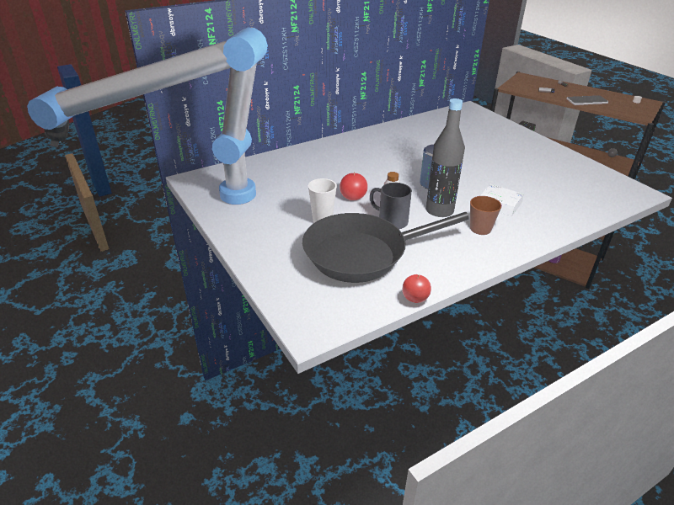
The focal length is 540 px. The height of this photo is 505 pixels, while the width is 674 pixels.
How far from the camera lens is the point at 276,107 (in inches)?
64.18

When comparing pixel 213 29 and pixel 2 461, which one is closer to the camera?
pixel 213 29

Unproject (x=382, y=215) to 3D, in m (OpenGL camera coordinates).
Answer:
(0.116, 0.095, -1.352)

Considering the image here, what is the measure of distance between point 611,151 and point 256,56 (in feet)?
6.121

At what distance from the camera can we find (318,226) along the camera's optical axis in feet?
4.281

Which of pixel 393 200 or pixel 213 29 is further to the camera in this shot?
pixel 213 29

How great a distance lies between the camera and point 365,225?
133.4 centimetres

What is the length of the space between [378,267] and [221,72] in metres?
0.720

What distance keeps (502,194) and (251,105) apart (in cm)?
76.4

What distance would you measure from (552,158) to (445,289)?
2.499ft

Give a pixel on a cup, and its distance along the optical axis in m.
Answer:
[322,199], 1.312 m

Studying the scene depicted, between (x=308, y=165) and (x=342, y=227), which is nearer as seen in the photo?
(x=342, y=227)

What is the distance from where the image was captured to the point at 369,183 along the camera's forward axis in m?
1.545

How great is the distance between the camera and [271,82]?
5.174 ft

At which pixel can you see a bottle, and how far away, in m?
[446,165], 1.315 m

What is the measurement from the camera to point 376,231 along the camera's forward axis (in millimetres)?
1324

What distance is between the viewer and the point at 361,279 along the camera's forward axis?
117.5 centimetres

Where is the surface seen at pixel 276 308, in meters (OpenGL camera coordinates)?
(-0.126, -0.117, -1.124)

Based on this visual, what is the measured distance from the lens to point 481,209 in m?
1.364

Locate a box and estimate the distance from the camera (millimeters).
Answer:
(505, 197), 1429 millimeters
